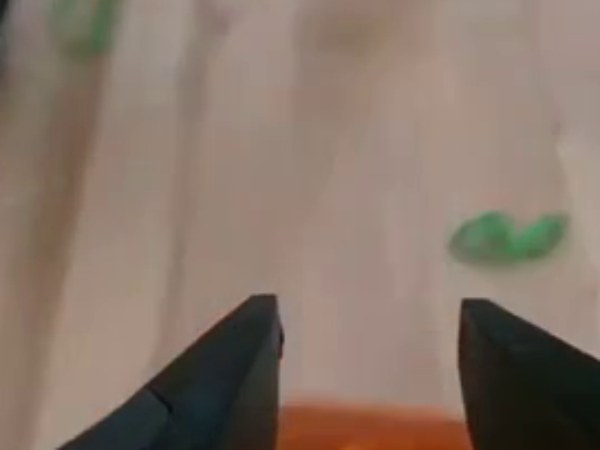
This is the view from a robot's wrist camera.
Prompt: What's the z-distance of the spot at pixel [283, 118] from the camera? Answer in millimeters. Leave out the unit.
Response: 361

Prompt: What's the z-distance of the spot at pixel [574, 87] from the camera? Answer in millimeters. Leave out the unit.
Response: 401

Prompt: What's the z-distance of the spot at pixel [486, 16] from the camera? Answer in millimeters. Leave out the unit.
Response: 423

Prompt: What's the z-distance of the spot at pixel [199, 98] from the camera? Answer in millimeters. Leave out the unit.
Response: 361

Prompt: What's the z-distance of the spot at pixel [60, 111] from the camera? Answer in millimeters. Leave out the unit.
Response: 346

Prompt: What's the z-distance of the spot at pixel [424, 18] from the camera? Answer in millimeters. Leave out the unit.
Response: 415

